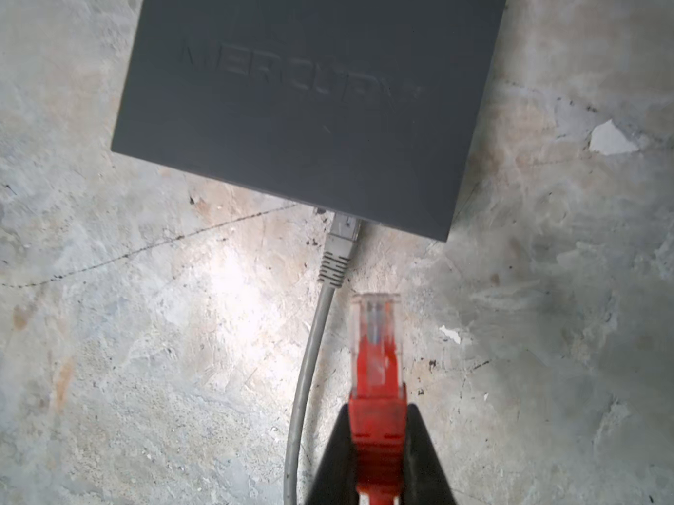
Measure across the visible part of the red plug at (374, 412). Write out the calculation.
Real size ~ 1.3 cm
Opposite edges: (348, 412), (407, 412)
Apparent size = 407 - 348 = 59 px
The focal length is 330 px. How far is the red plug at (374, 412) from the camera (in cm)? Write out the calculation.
Distance from the camera = focal length * real size / apparent size = 330 * 1.3 / 59 = 7.3 cm
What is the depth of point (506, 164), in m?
0.16
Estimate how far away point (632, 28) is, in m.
0.15
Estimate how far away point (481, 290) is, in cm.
15.8
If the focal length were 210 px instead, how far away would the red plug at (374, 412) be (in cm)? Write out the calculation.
Distance from the camera = focal length * real size / apparent size = 210 * 1.3 / 59 = 4.6 cm
